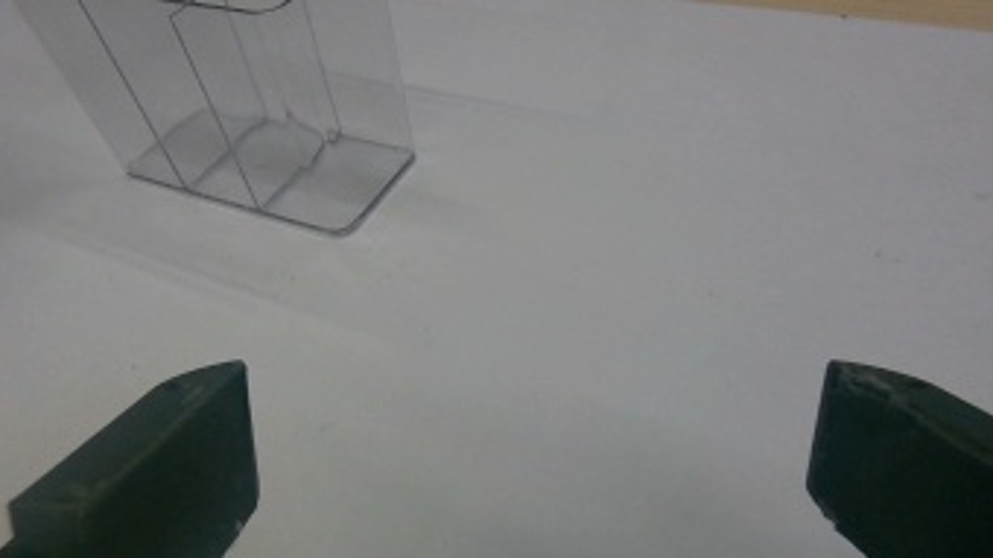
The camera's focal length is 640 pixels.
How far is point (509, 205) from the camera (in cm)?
24.9
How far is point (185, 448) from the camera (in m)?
0.07
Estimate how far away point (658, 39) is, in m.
0.32
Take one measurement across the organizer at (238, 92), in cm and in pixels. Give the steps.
Physical size: about 13.2 cm
Edges: (91, 116), (407, 116)
Size in pixels = 407 - 91 = 316 px
